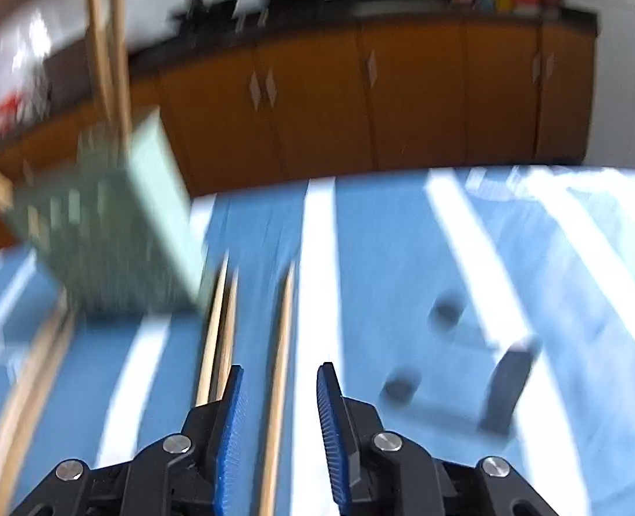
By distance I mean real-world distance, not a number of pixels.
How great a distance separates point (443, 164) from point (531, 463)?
4.869 ft

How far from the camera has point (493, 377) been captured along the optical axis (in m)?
0.195

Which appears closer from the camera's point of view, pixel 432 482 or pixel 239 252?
pixel 432 482

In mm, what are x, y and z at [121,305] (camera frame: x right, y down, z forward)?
(-151, 35, 246)

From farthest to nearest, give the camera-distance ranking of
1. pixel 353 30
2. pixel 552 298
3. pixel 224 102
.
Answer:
1. pixel 224 102
2. pixel 353 30
3. pixel 552 298

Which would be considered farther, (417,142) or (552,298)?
(417,142)

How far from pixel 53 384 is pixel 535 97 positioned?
1761 mm

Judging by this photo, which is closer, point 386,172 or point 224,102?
point 224,102

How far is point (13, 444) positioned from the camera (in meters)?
0.180

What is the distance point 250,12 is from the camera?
1.278m

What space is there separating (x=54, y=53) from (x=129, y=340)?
204.5 cm

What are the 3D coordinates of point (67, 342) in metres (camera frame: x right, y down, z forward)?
(-0.226, 0.074, 0.263)

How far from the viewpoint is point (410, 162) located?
1.460 m

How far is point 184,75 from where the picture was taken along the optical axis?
1141 mm

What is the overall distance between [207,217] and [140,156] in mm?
197

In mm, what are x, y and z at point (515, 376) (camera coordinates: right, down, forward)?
(126, 71, 192)

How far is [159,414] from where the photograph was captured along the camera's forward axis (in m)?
0.204

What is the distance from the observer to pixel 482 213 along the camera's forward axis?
32.4 cm

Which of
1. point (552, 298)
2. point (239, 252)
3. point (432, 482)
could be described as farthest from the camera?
point (239, 252)

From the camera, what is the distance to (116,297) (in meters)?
0.240

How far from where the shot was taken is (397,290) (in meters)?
0.264

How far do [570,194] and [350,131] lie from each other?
1.112 m

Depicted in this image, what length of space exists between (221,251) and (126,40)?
1.819m
